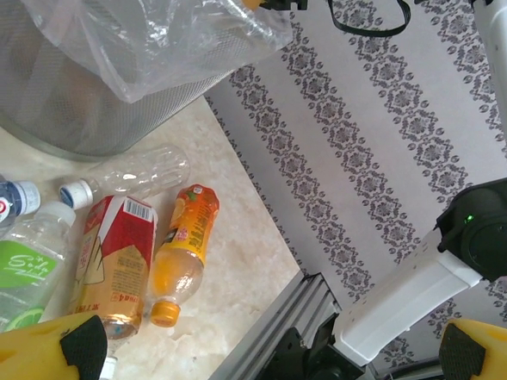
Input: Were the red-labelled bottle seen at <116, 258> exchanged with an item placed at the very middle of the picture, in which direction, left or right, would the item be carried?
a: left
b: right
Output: a
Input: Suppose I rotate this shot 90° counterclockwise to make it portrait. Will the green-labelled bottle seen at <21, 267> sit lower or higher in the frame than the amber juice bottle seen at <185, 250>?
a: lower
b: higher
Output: a
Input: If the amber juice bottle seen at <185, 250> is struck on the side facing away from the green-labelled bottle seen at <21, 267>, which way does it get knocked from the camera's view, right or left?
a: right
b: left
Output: b
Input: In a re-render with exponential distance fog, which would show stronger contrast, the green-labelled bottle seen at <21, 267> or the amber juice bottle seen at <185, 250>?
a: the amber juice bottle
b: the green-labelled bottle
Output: b
